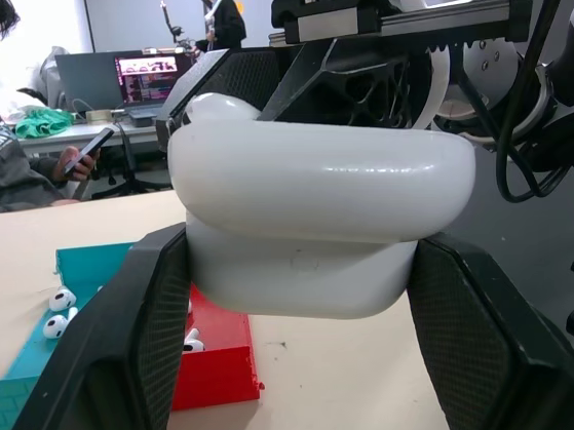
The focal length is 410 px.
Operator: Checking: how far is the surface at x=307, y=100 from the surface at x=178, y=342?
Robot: 6.3 cm.
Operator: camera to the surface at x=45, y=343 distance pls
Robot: 30.1 cm.
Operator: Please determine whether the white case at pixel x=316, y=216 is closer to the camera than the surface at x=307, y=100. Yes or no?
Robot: Yes.
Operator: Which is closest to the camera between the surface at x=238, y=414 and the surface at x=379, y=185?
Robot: The surface at x=379, y=185.
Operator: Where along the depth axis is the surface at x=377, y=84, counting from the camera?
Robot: 11.3 cm.
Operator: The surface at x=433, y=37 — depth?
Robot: 11.8 cm.
